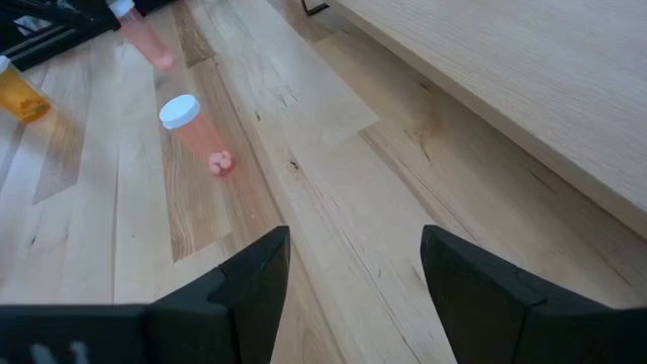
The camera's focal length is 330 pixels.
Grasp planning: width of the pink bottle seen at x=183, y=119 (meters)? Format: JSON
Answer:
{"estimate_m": 0.024}
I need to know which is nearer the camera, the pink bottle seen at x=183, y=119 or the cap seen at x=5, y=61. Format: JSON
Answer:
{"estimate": "pink bottle"}
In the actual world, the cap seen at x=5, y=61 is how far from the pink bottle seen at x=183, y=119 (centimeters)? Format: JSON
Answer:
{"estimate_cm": 35.8}
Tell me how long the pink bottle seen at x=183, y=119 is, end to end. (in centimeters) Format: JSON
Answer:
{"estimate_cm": 6.6}
